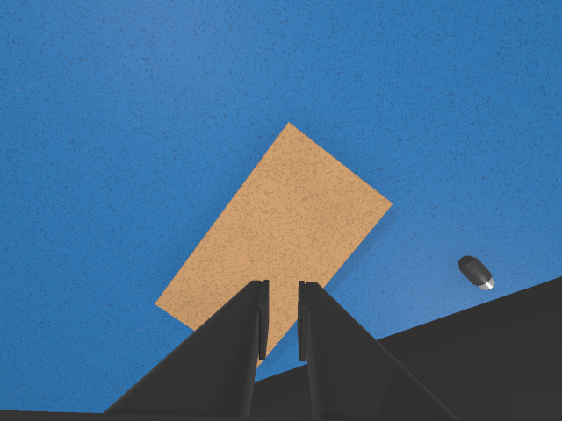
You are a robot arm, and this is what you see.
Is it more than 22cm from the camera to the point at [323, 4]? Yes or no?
yes
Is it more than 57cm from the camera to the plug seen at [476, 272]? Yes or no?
no
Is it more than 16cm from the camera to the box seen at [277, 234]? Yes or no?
yes
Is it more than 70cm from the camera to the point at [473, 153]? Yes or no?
no
